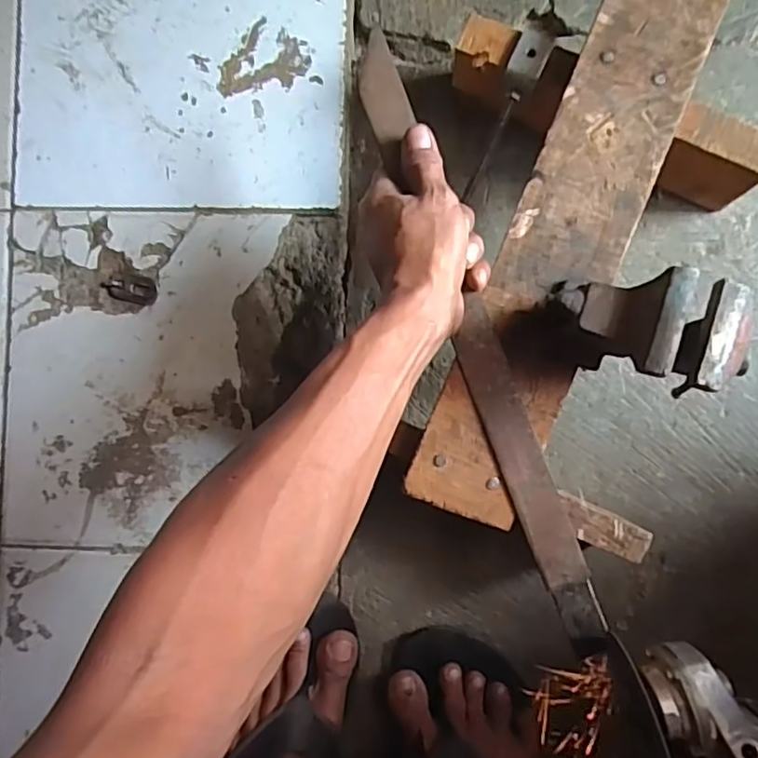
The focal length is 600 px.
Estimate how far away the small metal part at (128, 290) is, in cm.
53.2
